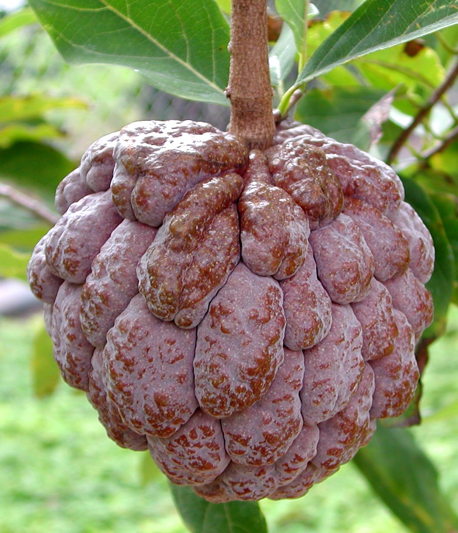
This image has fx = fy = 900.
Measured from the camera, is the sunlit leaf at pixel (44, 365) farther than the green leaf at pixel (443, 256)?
Yep.

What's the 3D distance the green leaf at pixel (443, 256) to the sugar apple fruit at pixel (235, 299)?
0.081 m.

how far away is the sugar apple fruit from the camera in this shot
0.183 m.

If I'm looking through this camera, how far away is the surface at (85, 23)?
0.215 m.

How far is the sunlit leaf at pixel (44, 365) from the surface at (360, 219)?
0.214 m.

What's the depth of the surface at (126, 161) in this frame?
0.190 m.

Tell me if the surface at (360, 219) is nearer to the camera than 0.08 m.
Nope.

